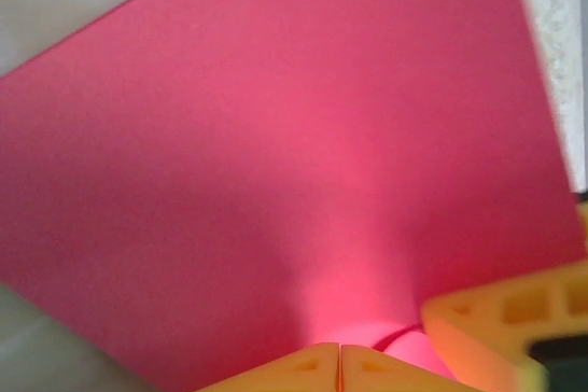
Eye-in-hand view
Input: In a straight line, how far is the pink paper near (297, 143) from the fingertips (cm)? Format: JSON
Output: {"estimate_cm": 5.1}
